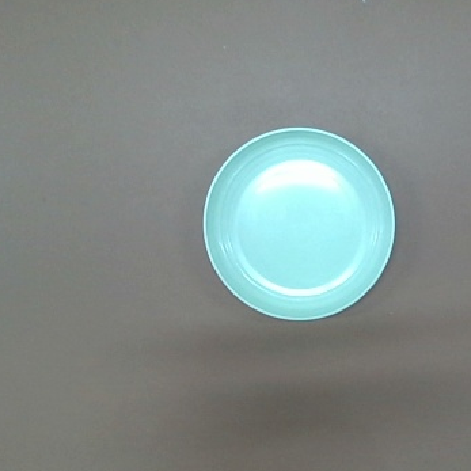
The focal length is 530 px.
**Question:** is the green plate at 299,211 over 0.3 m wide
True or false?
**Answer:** false

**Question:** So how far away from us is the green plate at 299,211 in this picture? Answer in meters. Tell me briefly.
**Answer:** That's 0.560 m.

